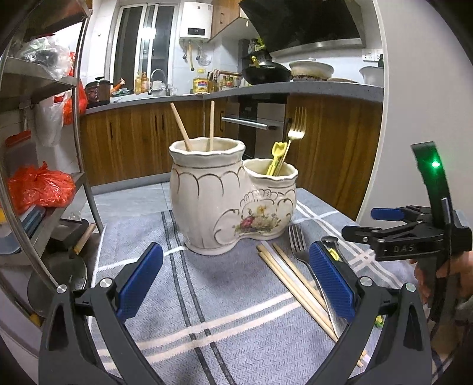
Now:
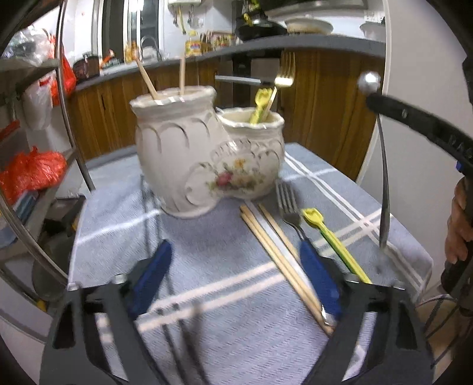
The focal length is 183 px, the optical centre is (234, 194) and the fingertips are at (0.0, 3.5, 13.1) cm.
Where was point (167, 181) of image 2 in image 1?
[199, 223]
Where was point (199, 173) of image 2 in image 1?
[228, 217]
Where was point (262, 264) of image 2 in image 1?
[280, 294]
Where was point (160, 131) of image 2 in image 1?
[199, 178]
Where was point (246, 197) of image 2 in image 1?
[262, 238]
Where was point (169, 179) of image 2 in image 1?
[202, 221]
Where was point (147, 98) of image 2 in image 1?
[182, 145]
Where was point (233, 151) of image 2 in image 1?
[256, 198]
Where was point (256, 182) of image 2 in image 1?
[273, 225]
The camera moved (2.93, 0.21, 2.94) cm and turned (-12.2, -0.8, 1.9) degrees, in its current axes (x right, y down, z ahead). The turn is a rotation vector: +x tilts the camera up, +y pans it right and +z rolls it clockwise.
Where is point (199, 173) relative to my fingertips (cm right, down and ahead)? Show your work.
In image 1: (228, 217)
Lens distortion: small
With the camera's turn undone = (228, 217) rotated by (12.2, 0.8, -1.9) degrees = (231, 178)
Parallax in x = 231 − 199 = 32 px
Pixels from centre = 231 − 234 = -3 px
Depth = (focal length × move right − pixels from centre × move ahead) / parallax = (183 × 2.93 − (-3) × 2.94) / 32 = (536.19 − (-8.82)) / 32 = 545.01 / 32 = 17.0 cm
Right of the camera = (x − centre x) × depth / focal length = (199 − 234) × 17.0 / 183 = -3.3 cm
Down from the camera = (y − centre y) × depth / focal length = (173 − 194) × 17.0 / 183 = -2.0 cm
Offset = (right, down, depth) − fingertips = (-3.3, -2.0, 17.0) − (0.0, 3.5, 13.1) = (-3.3, -5.5, 3.9) cm
Would the fingertips close on that exact spot? no
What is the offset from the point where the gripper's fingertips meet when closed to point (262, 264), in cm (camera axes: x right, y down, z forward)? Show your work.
In image 1: (280, 294)
Lens distortion: too large to triangulate
Estimated depth ≈ 16.0 cm
Right of the camera ≈ 2.6 cm
Down from the camera ≈ 6.5 cm
Offset = (right, down, depth) − fingertips = (2.6, 6.5, 16.0) − (0.0, 3.5, 13.1) = (2.6, 3.0, 2.9) cm
Would the fingertips close on that exact spot? no
